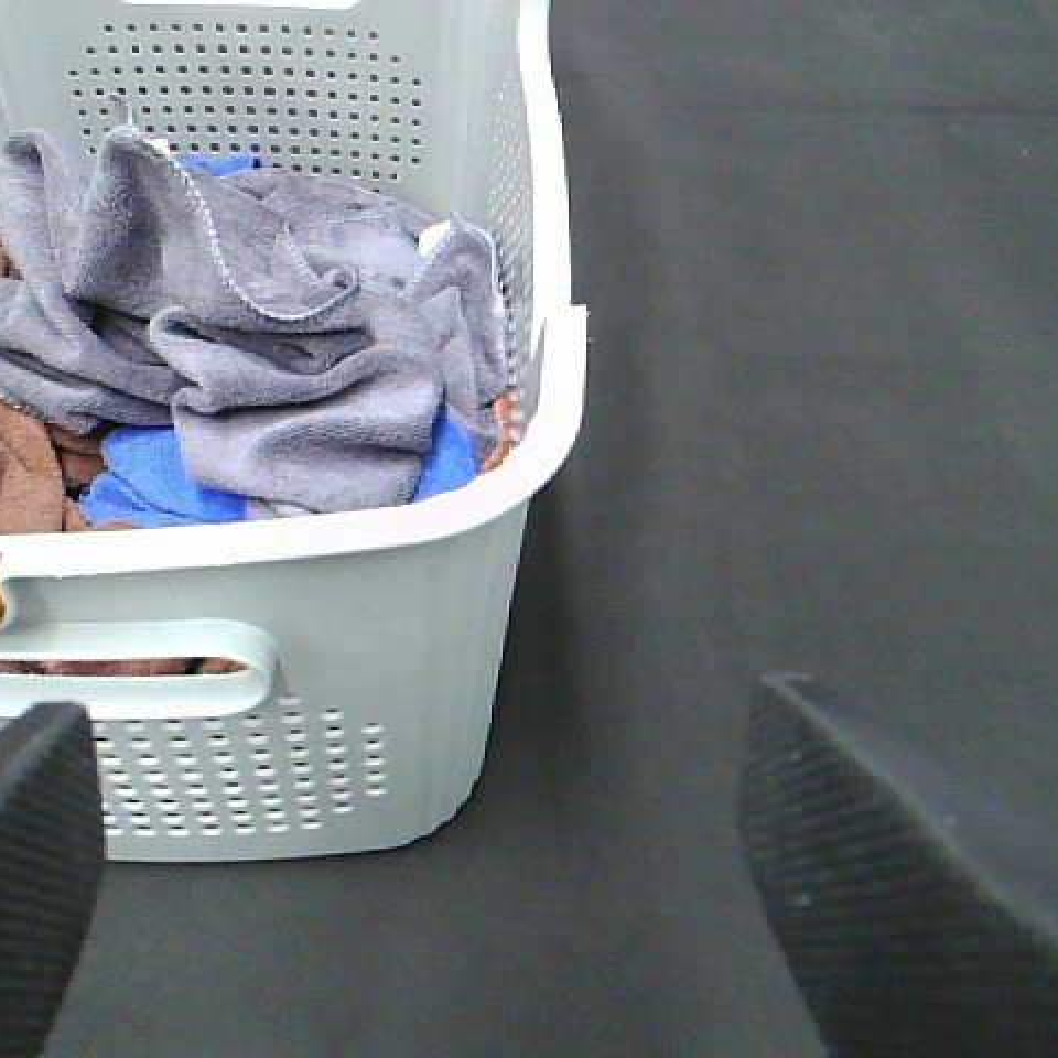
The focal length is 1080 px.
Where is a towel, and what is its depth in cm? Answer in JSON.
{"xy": [263, 331], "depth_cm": 38.6}
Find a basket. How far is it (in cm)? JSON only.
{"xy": [373, 640], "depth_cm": 25.6}
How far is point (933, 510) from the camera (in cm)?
47.2
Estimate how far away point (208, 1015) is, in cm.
33.7
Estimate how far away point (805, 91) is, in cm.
70.1
